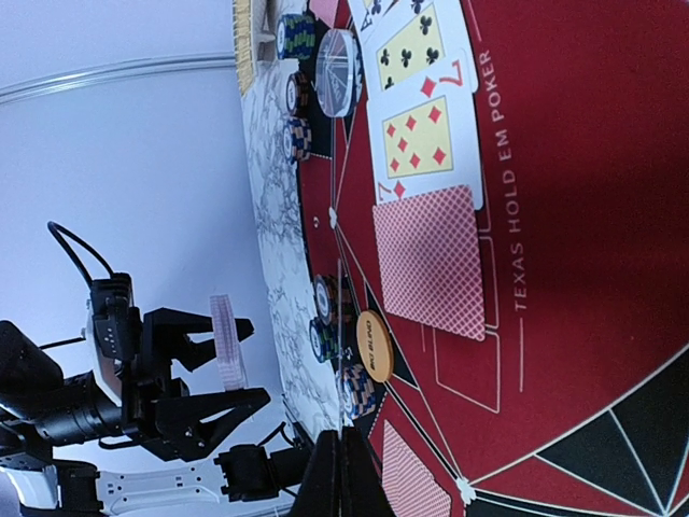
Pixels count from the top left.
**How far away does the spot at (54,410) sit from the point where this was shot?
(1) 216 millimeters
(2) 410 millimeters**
(1)

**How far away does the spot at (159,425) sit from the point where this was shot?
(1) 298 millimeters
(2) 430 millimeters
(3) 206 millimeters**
(3)

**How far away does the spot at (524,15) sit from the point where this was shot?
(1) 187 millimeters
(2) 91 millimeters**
(2)

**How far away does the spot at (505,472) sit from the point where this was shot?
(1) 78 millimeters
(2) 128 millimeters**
(2)

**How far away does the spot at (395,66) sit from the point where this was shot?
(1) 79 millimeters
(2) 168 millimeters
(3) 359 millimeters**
(2)

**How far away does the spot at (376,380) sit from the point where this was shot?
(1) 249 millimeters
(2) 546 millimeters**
(1)

